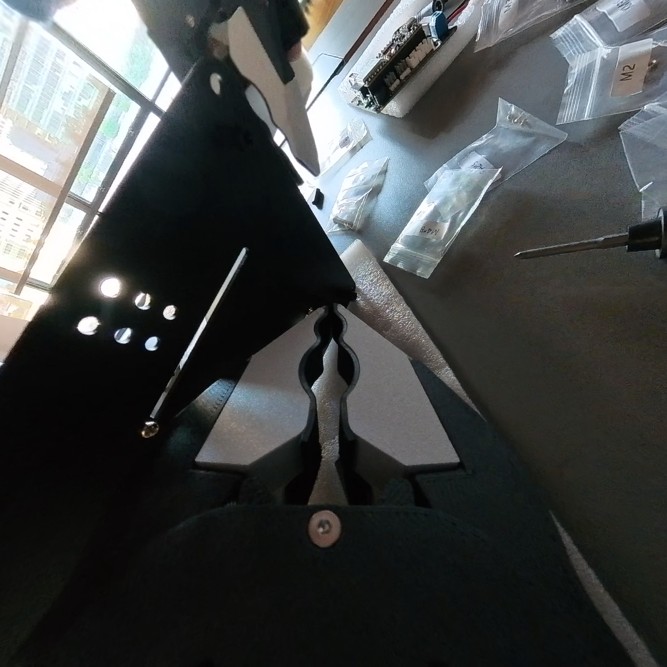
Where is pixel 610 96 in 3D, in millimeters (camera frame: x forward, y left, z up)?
(120, -119, 102)

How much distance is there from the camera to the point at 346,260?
0.632 ft

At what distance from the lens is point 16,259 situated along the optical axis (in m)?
2.968

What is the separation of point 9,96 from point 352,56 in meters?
3.572

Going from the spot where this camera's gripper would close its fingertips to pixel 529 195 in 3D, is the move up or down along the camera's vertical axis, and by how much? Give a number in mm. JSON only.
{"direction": "up", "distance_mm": 50}

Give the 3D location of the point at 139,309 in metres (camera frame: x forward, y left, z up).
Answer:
(0.073, 0.051, 0.006)

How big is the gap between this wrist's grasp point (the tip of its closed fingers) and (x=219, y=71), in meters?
0.101

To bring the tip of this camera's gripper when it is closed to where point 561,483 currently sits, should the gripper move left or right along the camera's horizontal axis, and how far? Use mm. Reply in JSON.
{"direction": "right", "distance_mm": 75}

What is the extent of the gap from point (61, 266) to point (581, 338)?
4506 mm

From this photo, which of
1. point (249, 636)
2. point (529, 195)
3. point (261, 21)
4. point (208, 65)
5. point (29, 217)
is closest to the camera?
point (249, 636)

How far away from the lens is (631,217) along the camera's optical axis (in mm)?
104

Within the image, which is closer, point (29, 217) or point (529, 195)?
point (529, 195)

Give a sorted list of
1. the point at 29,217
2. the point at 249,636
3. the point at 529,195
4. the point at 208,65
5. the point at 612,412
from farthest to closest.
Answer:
the point at 29,217 > the point at 529,195 > the point at 612,412 > the point at 208,65 > the point at 249,636

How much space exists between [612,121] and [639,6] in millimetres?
59

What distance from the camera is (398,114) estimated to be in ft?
0.704

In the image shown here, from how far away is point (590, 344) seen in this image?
0.099 metres

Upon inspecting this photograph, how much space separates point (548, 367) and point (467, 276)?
0.054 meters

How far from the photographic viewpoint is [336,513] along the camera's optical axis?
0.171ft

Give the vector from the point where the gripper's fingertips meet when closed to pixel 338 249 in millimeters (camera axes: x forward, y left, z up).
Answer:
(61, -5, 49)

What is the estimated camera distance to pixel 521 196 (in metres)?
0.134

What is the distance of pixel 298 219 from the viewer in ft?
0.366

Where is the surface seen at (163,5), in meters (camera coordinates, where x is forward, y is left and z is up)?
(0.170, 0.103, 0.200)

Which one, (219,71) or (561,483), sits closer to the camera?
(219,71)

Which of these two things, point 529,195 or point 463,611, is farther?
point 529,195

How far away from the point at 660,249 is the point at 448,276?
0.071 metres

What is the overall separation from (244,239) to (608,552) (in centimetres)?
14.4

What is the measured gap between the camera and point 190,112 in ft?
0.222
